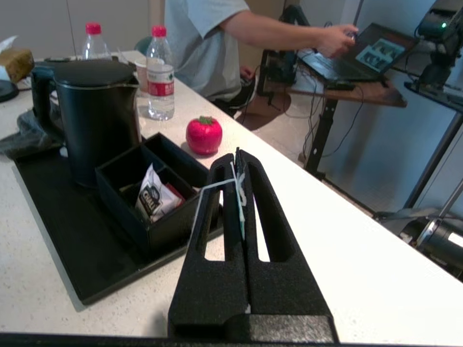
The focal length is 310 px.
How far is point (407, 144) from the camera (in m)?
1.43
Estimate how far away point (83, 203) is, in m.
0.50
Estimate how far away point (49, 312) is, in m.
0.36
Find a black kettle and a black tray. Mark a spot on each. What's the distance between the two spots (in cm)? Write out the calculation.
Black kettle: at (94, 83), depth: about 44.2 cm
Black tray: at (104, 261), depth: about 41.5 cm
Gap in the image plane: about 24.8 cm
Depth gap = 44.2 - 41.5 = 2.7 cm
Straight-line distance = sqrt(gap in the image plane^2 + depth gap^2) = sqrt(24.8^2 + 2.7^2) = 24.9 cm
